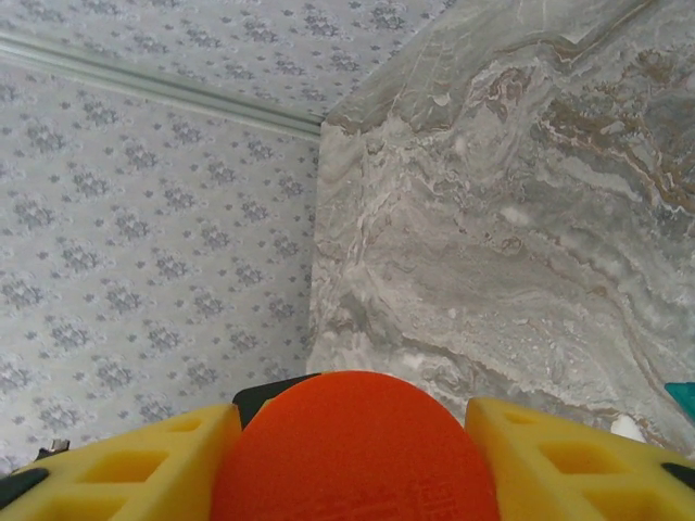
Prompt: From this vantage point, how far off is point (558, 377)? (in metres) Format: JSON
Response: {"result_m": 0.313}

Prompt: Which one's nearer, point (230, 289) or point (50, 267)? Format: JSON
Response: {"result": "point (50, 267)"}

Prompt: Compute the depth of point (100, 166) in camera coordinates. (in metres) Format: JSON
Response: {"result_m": 0.658}

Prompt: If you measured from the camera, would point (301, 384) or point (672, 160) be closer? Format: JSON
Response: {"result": "point (301, 384)"}

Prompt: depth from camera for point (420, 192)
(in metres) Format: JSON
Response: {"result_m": 0.489}

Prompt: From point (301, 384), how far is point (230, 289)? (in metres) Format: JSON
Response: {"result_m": 0.685}

